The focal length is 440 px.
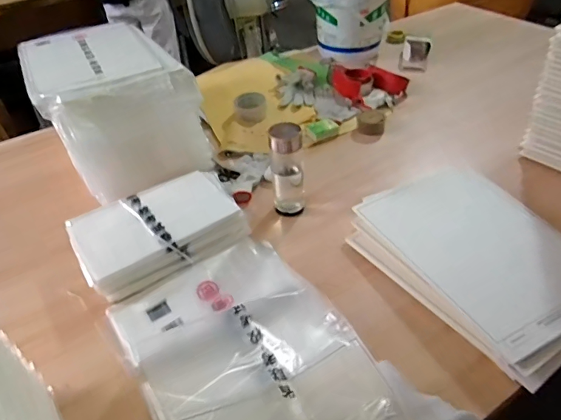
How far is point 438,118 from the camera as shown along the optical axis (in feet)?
3.746

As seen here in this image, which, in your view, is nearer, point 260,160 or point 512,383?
point 512,383

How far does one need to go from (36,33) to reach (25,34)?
0.053 metres

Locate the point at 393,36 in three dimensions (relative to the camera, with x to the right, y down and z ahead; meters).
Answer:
(0.388, -0.596, 1.508)

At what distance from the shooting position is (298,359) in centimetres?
56.3

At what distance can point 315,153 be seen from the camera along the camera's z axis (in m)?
1.111

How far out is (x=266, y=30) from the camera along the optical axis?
2.757 metres

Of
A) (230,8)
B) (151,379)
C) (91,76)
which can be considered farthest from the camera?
(230,8)

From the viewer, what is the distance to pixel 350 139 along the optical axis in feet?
3.690

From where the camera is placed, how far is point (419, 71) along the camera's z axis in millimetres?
1372

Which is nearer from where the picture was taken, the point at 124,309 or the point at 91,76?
the point at 124,309

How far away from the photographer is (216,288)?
30.86 inches

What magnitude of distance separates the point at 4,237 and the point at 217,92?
0.643 metres

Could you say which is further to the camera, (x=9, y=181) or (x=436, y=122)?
(x=436, y=122)

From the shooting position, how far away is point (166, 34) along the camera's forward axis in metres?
2.380

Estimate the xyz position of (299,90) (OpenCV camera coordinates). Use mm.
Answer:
(55, -343, 1258)

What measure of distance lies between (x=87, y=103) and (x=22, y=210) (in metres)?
0.373

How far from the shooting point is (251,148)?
107.3 centimetres

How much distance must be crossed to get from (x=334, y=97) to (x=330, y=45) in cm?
28.7

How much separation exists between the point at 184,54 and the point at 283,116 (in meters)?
1.652

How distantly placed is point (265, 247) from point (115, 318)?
0.292 meters

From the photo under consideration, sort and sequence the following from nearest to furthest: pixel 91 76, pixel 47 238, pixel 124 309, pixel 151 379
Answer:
1. pixel 151 379
2. pixel 124 309
3. pixel 91 76
4. pixel 47 238

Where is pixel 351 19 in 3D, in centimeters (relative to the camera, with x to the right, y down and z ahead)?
(21.6, -58.2, 134.1)
